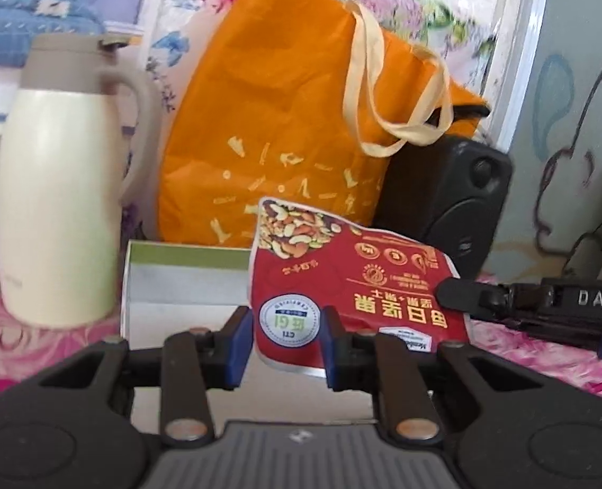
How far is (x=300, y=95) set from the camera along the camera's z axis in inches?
14.71

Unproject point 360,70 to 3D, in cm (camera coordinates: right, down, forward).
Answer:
(5.8, -16.8, 35.4)

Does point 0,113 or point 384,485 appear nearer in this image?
point 384,485

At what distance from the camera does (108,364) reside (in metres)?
0.080

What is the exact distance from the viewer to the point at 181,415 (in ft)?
0.213

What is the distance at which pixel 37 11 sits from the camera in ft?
0.919

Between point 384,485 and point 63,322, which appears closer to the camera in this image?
point 384,485

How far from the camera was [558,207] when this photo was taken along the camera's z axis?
778 millimetres

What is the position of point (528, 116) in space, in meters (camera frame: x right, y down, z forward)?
(0.413, -0.226, 0.603)

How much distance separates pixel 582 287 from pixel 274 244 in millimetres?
145

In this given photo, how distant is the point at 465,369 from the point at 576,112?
2.861 ft

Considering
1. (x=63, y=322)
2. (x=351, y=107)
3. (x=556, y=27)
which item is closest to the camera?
(x=63, y=322)

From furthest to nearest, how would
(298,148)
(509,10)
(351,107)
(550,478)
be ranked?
(509,10) > (298,148) > (351,107) > (550,478)

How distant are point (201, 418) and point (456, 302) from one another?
6.72 inches

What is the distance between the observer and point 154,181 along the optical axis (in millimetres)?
407

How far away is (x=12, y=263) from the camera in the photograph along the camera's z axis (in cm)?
27.9

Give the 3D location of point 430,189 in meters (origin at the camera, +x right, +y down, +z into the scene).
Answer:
(0.142, -0.059, 0.416)

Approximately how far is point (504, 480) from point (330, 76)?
1.285 ft

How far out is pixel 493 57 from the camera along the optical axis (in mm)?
521

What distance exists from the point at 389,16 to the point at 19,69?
435 mm

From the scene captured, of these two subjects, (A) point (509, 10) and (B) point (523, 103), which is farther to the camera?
(B) point (523, 103)

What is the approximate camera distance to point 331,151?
1.379 ft

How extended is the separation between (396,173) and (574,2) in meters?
0.586
